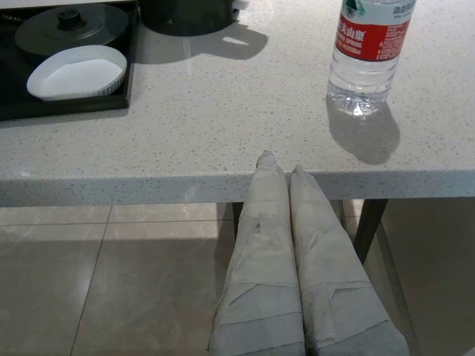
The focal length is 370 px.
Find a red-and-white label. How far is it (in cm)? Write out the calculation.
Location: (374, 23)
Edge pixels: (337, 29), (406, 29)
Size in pixels = 406 − 337 = 69 px
Real size ≈ 5.7 cm
Distance from the camera = focal length × real size / size in pixels = 370 × 5.7 / 69 = 30.6 cm
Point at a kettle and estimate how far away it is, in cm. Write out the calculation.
Location: (176, 16)
Edge pixels: (141, 17), (236, 17)
Size in pixels = 236 − 141 = 95 px
Real size ≈ 11.9 cm
Distance from the camera = focal length × real size / size in pixels = 370 × 11.9 / 95 = 46.3 cm
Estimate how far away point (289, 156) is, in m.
0.32
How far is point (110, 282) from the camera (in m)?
1.20
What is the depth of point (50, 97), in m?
0.35
